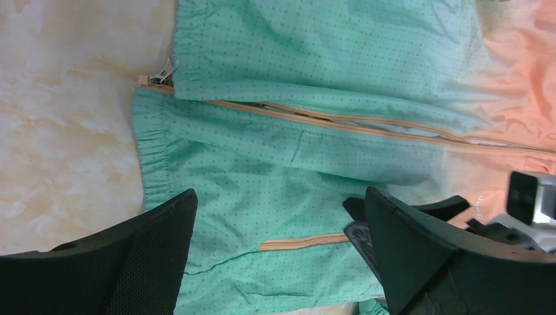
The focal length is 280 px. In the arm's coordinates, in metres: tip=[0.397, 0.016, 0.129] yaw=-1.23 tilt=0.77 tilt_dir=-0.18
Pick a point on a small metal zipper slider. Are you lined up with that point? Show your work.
Small metal zipper slider: pixel (157, 80)
Going straight down, the gripper lands at: (229, 156)
Offset right in the image ≈ -0.052 m
Offset up in the image ≈ 0.061 m
Image right, in the arm's axes = (cos(yaw), sin(yaw)) = (cos(-1.23), sin(-1.23)) = (0.334, -0.942)
Image up, in the arm's axes = (-sin(yaw), cos(yaw)) = (0.942, 0.334)
Move = offset right × image right + offset up × image up = -0.052 × (0.334, -0.942) + 0.061 × (0.942, 0.334) = (0.040, 0.069) m
Goal = tip + move = (0.397, 0.016) + (0.040, 0.069) = (0.437, 0.085) m
Length of the move = √(0.040² + 0.069²) = 0.080 m
Lined up (within 0.02 m)? 0.080 ≥ 0.02, so no
